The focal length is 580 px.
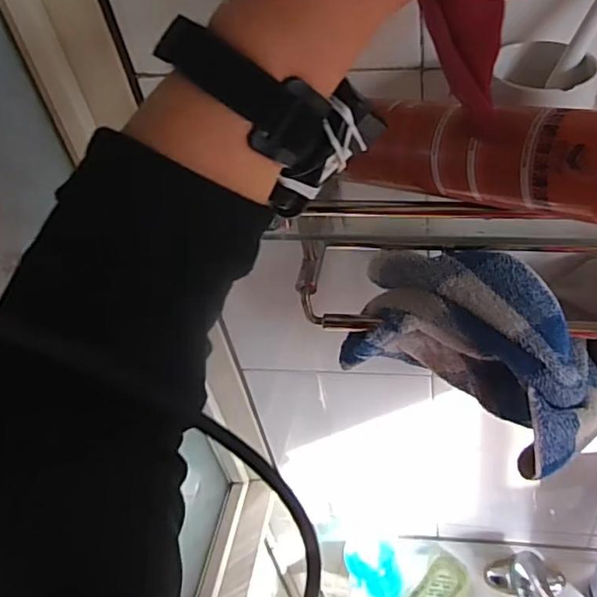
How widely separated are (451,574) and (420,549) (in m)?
0.061

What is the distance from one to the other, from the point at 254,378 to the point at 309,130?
78.6 centimetres

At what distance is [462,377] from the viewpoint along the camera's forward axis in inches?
19.28

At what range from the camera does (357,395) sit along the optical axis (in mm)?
1343

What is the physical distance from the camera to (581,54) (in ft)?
1.198

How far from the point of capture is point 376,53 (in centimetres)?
44.7

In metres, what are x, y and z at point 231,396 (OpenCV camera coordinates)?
(-0.078, 0.121, 0.794)

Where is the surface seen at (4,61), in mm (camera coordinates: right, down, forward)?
(-214, -180, 455)

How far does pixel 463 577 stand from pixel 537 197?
32.44 inches

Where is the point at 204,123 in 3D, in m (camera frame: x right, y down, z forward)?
(-0.035, -0.072, 0.235)

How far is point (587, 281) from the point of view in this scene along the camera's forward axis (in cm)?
51.1

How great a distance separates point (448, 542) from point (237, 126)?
92.9 cm

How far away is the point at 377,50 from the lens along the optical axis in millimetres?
445

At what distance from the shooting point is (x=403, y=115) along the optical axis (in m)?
0.370

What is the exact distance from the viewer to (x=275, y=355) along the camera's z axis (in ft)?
3.687

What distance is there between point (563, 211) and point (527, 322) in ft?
0.424

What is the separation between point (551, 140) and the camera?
29.6 cm
